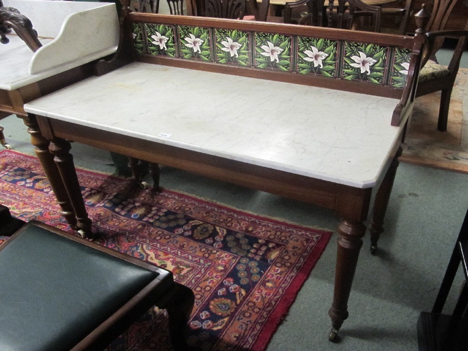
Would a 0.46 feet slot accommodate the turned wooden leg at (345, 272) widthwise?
yes
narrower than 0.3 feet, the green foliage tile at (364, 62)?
no
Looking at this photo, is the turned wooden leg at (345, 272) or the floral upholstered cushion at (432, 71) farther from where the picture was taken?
the floral upholstered cushion
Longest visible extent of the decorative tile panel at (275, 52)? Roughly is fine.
3 feet
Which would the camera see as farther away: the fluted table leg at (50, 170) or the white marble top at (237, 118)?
the fluted table leg
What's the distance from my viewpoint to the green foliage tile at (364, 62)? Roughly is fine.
7 feet
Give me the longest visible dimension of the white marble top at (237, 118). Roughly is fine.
4 feet
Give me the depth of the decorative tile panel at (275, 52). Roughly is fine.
7 feet
